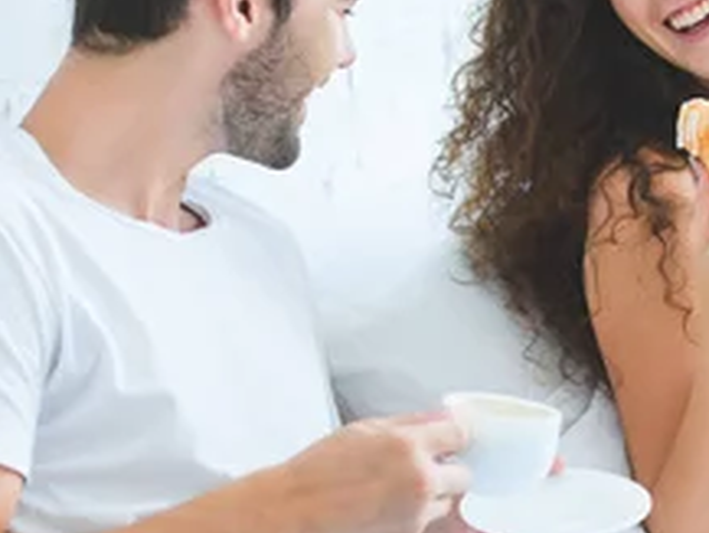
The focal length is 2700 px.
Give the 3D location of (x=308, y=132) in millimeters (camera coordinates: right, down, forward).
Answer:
(-42, -124, 2497)

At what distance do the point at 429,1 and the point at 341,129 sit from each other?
190 mm

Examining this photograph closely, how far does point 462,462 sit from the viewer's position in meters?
1.72

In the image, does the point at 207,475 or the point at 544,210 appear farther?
the point at 544,210

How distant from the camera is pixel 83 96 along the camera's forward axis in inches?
72.4

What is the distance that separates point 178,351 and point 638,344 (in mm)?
467

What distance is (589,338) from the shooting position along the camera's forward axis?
2.22 m

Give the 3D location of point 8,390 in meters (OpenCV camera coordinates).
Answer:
(-0.21, 0.08, 1.68)

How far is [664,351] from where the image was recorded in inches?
84.1

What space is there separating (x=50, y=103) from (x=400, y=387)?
462 mm

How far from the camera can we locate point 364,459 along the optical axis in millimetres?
1652

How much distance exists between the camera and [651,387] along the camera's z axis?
215cm

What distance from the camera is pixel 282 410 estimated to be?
1922 millimetres

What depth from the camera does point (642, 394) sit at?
2154 mm

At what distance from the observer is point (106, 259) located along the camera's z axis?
1801 millimetres

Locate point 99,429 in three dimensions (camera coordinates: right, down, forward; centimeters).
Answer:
(-17, 11, 179)

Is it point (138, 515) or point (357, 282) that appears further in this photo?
point (357, 282)

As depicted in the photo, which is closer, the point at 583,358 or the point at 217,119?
the point at 217,119

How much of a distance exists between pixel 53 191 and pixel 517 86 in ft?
2.09

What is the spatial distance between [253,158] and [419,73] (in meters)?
0.79

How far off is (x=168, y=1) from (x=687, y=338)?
536 mm
